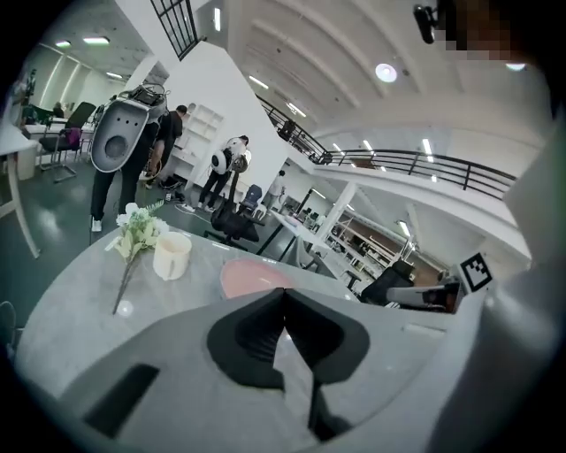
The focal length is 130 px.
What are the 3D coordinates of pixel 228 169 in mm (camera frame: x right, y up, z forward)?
(-911, 881, 2038)

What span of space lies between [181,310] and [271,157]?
3.86 m

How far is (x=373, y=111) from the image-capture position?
3.64 meters

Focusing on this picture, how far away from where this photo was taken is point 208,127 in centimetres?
250.7

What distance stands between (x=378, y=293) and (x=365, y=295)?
18.3 centimetres

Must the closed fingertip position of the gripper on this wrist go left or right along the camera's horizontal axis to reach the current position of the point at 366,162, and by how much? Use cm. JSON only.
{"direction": "right", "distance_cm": 289.2}

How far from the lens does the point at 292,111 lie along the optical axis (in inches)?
254.82

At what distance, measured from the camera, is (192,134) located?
2420 mm

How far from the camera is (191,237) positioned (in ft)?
1.42

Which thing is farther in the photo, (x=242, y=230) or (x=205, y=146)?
(x=205, y=146)

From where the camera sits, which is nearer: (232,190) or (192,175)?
(232,190)

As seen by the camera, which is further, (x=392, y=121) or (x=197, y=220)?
(x=392, y=121)

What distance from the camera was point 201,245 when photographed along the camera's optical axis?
0.43 m

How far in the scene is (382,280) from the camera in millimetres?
1384

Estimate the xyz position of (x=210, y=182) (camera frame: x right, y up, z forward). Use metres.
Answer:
(-1.353, 0.733, 2.224)

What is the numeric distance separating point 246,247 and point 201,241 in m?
1.75

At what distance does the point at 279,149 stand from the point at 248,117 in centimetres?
119.0

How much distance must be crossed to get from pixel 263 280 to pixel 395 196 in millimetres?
3531

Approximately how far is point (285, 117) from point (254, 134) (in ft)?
8.31

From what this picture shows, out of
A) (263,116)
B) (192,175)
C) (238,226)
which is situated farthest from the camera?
(263,116)

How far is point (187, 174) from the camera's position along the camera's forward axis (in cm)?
281.1

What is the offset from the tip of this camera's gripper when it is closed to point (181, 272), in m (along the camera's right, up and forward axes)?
(-0.258, -0.071, 0.160)

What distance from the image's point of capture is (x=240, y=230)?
134.8cm

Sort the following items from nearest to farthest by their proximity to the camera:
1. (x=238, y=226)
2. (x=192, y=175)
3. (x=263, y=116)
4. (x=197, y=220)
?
1. (x=238, y=226)
2. (x=197, y=220)
3. (x=192, y=175)
4. (x=263, y=116)

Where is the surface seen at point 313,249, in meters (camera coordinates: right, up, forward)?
(0.920, -0.847, 4.015)

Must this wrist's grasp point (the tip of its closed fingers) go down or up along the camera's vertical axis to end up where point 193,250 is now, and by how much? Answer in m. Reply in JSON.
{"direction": "down", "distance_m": 0.040}

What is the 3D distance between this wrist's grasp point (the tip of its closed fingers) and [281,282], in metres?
0.40
